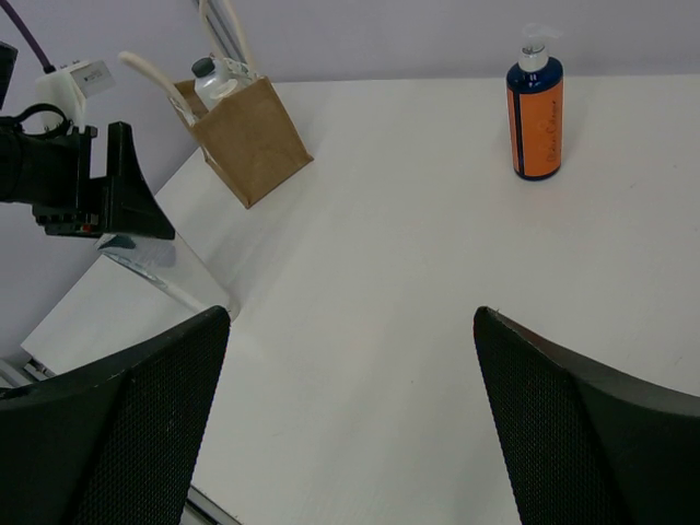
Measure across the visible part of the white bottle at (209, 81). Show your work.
Actual span: about 5.8 cm
Edge pixels: (195, 91), (226, 70)
Span in the image = sqrt((226 - 195)^2 + (91 - 70)^2) = 37 px
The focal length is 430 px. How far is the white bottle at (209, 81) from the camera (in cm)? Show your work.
Depth = focal length * actual span / span in the image = 430 * 5.8 / 37 = 67.4 cm
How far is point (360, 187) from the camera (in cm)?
63.4
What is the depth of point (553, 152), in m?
0.50
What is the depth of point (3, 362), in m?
0.68
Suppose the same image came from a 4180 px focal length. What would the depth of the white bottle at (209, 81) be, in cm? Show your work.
Depth = focal length * actual span / span in the image = 4180 * 5.8 / 37 = 655.2 cm
